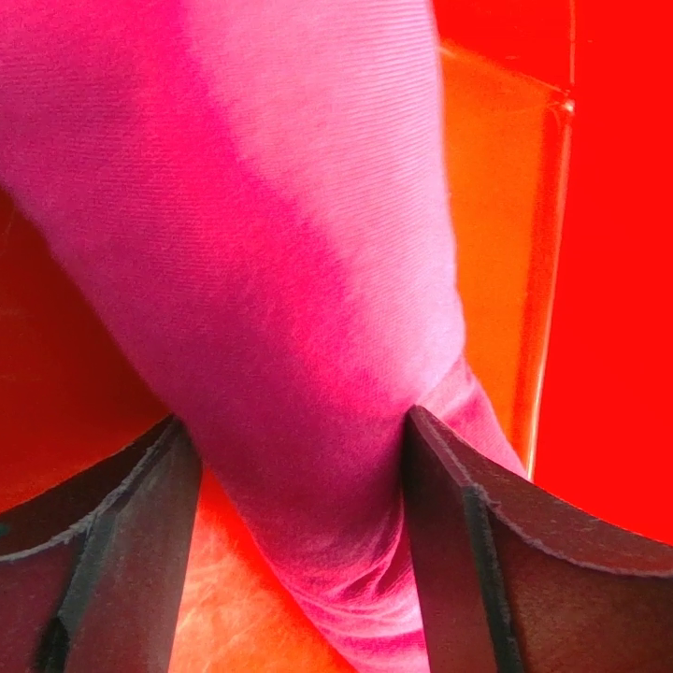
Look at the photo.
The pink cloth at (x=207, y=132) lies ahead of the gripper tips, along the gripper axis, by 1.0 centimetres.
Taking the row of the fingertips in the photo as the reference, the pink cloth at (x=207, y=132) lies above it.
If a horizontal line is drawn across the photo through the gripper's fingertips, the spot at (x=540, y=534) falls below it.
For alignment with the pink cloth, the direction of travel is left.
